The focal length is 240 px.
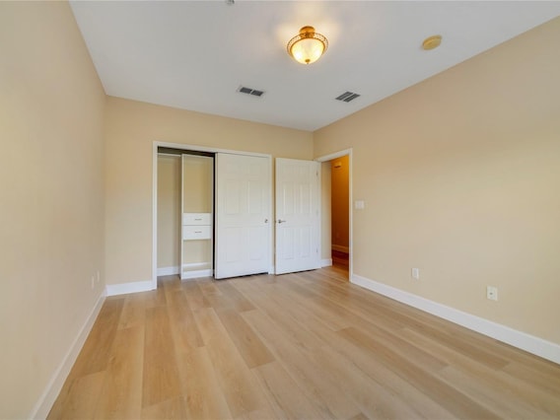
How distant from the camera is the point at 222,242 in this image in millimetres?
4013

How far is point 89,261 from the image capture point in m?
2.44

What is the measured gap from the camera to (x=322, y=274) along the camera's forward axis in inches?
170

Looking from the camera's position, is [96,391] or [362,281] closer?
[96,391]

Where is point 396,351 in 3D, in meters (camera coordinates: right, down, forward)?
(0.99, 1.20, 2.00)

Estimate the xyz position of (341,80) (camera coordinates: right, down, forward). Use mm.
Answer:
(756, -1580, 2900)

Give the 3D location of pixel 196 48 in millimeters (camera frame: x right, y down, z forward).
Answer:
(-811, -1575, 2337)

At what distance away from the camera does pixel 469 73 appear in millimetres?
2406

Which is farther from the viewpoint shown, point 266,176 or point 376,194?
point 266,176

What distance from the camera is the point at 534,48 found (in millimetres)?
1990

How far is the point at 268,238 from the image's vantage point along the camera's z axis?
14.4 ft

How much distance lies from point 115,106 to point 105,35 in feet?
4.62

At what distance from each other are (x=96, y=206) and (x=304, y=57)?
109 inches

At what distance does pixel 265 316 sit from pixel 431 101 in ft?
10.2

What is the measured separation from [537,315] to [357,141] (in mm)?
2855

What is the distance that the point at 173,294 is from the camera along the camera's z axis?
3326 mm

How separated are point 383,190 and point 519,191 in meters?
1.45

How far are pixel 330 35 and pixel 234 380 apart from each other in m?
2.90

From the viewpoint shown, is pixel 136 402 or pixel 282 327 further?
pixel 282 327

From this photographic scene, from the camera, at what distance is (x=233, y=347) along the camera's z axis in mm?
2060

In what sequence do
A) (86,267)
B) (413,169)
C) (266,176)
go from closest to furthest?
(86,267) < (413,169) < (266,176)

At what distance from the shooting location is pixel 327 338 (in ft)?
7.23

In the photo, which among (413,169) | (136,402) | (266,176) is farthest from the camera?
(266,176)
